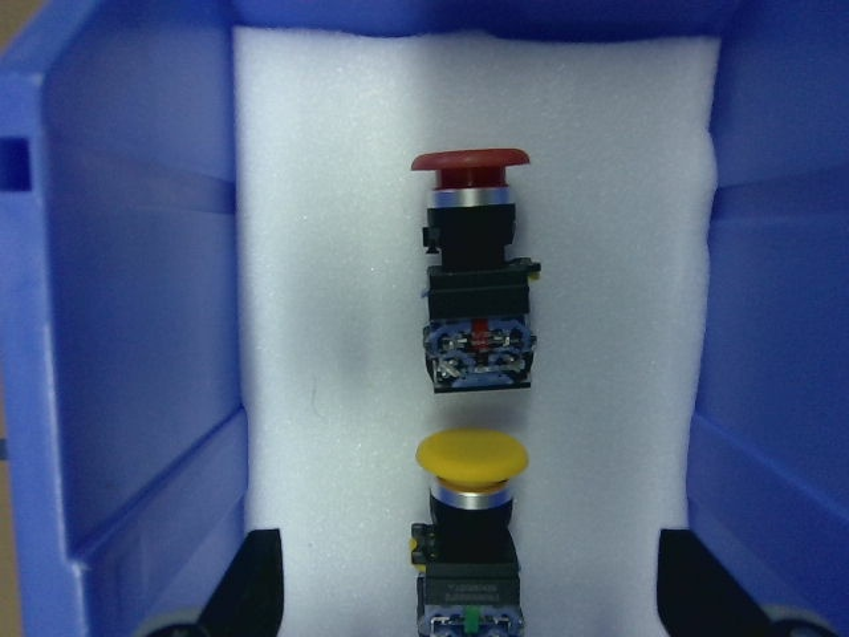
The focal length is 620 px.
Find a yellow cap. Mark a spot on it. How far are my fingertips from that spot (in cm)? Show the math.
Where the fingertips would meet: at (475, 541), depth ~ 16.0 cm
Yellow cap: at (472, 458), depth ~ 20.8 cm
Forward = object depth - fingertip depth = 20.8 - 16.0 = 4.8 cm
Right of the fingertips ~ 0.3 cm
Down from the fingertips ~ -1.1 cm
Distance = sqrt(forward**2 + right**2 + down**2) = sqrt(4.8**2 + 0.3**2 + (-1.1)**2) = 4.9 cm
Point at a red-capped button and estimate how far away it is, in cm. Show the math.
Location: (460, 169)
Opposite edges: (469, 151), (471, 188)
Size in the image = sqrt((471 - 469)**2 + (188 - 151)**2) = 37 px
Actual size ~ 1.2 cm
Depth = focal length * actual size / size in the image = 620 * 1.2 / 37 = 20.1 cm
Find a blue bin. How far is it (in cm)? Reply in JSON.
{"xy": [128, 425], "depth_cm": 15.0}
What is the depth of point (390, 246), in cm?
22.2
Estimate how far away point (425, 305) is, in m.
0.225
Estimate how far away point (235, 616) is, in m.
0.111
